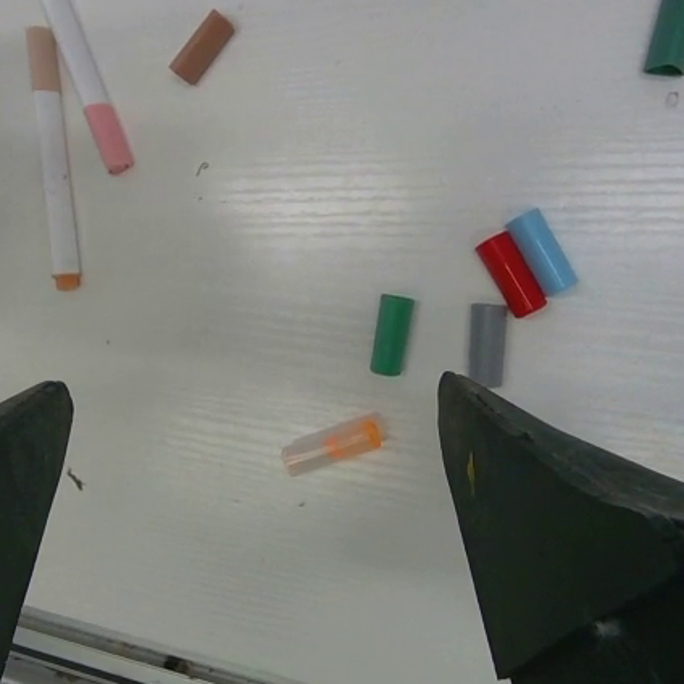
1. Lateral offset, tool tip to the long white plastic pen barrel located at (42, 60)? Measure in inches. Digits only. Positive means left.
4.0
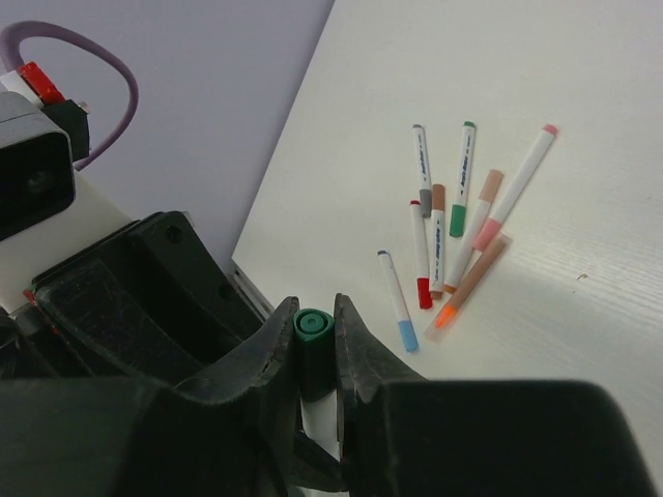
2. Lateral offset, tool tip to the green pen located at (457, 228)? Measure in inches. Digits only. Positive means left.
-5.0
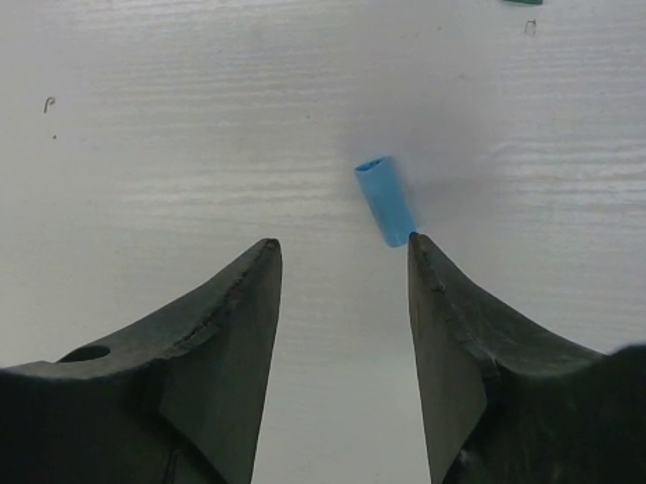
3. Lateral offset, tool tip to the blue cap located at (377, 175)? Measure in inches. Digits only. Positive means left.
-0.4
